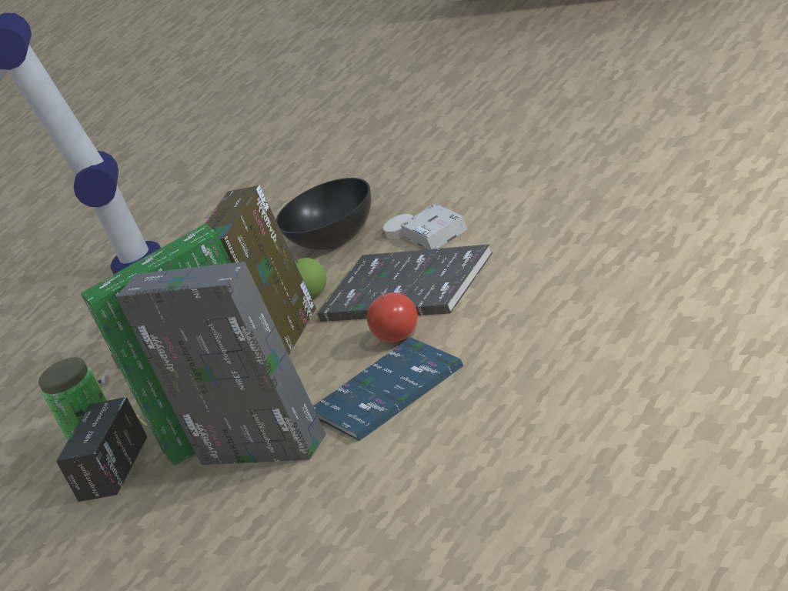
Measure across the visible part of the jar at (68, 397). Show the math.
True size ≈ 7.9 cm
Endpoints: (49, 408), (97, 382)
Size in pixels = √((97 − 49)² + (408 − 382)²) = 55 px
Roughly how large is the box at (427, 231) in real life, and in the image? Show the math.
True size ≈ 8.3 cm
Endpoints: (411, 241), (457, 213)
Size in pixels = √((457 − 411)² + (241 − 213)²) = 54 px
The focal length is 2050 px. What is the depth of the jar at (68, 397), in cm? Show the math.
Distance = focal length × true size ÷ size in pixels = 2050 × 7.9 ÷ 55 = 294.5 cm
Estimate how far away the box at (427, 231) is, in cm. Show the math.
Distance = focal length × true size ÷ size in pixels = 2050 × 8.3 ÷ 54 = 315.1 cm
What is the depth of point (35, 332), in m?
3.437
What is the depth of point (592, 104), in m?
3.392
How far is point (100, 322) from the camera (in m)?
2.771
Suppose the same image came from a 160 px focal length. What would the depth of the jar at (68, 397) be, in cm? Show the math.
Distance = focal length × true size ÷ size in pixels = 160 × 7.9 ÷ 55 = 23.0 cm
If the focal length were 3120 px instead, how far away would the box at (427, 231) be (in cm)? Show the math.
Distance = focal length × true size ÷ size in pixels = 3120 × 8.3 ÷ 54 = 479.6 cm
